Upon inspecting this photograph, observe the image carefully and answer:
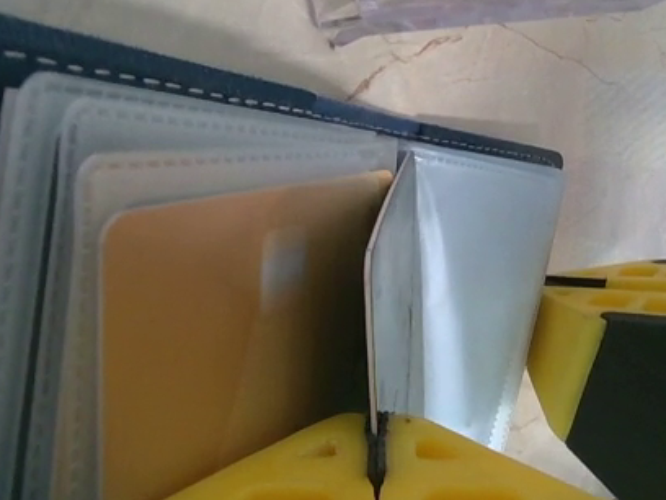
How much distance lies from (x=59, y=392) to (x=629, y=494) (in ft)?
0.44

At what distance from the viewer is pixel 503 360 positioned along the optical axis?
16.2 centimetres

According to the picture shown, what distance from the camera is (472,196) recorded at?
5.56 inches

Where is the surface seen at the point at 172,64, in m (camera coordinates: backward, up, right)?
(-0.083, 0.024, -0.021)

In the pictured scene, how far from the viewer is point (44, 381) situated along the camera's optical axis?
0.07 meters

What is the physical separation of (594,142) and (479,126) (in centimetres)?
7.9

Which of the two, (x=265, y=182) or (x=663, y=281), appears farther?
(x=663, y=281)

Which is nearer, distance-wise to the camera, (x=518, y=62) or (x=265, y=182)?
(x=265, y=182)

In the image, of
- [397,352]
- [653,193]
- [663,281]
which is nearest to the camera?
[397,352]

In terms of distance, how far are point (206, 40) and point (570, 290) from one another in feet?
0.41

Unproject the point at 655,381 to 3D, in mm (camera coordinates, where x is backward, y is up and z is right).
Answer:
(-141, -30, 72)

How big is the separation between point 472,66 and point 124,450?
10.6cm

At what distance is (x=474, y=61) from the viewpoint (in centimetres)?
14.1

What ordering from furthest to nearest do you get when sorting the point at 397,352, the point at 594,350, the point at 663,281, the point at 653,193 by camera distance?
the point at 653,193
the point at 663,281
the point at 594,350
the point at 397,352

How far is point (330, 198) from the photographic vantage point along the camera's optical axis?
0.350ft

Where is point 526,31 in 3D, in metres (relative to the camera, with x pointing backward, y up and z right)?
(-0.156, 0.055, 0.049)

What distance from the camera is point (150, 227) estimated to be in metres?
0.08

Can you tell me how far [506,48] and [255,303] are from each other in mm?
96

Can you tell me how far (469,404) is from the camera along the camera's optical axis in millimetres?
153

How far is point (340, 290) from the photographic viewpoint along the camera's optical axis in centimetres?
11.2

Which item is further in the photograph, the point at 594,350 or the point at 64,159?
the point at 594,350

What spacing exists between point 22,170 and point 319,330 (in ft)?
0.18

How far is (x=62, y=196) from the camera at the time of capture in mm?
72
